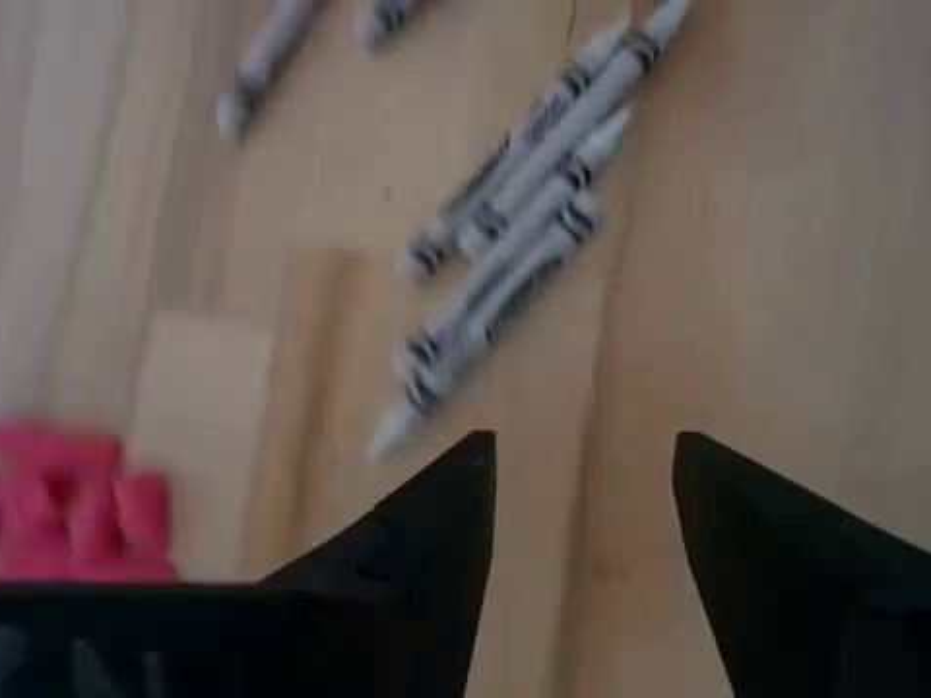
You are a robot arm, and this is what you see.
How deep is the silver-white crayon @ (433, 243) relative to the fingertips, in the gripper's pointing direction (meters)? About 0.073 meters.
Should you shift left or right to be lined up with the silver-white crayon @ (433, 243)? Left.
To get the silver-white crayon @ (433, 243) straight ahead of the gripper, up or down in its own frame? Up.
